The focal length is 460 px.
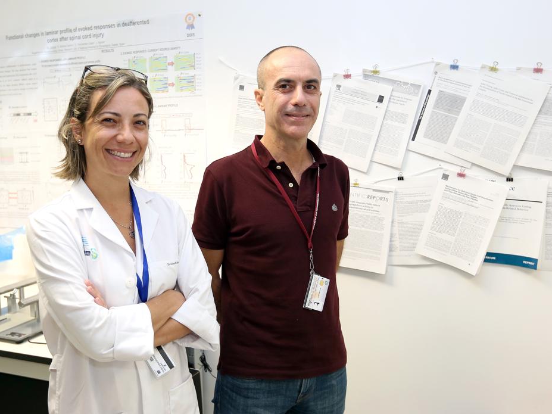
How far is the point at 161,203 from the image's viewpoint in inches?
51.3

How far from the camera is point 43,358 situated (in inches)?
63.9

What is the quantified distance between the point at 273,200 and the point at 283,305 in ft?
1.01

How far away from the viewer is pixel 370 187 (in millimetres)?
1974

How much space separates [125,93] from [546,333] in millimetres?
1781

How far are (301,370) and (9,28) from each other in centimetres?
240

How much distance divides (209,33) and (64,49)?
0.84 metres

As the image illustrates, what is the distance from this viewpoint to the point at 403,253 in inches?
77.1

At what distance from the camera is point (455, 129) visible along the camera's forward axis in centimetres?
184

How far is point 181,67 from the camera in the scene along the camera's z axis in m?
2.22

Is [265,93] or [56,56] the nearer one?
[265,93]

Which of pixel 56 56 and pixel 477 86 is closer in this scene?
pixel 477 86

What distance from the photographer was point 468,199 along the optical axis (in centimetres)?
184

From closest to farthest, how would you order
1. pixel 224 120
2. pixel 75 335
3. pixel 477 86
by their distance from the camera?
1. pixel 75 335
2. pixel 477 86
3. pixel 224 120

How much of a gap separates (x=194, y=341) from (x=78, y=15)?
6.29 feet

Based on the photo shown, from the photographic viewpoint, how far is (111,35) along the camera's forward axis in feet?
7.59

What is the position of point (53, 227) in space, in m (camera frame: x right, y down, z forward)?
(-0.52, 0.05, 1.08)

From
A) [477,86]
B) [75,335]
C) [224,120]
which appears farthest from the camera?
[224,120]

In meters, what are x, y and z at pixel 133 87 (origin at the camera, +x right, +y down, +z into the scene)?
(-0.36, -0.30, 1.18)

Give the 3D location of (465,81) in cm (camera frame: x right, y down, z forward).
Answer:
(75, -50, 181)

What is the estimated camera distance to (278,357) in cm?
132

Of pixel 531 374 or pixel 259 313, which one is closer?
pixel 259 313

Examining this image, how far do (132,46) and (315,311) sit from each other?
1.65m
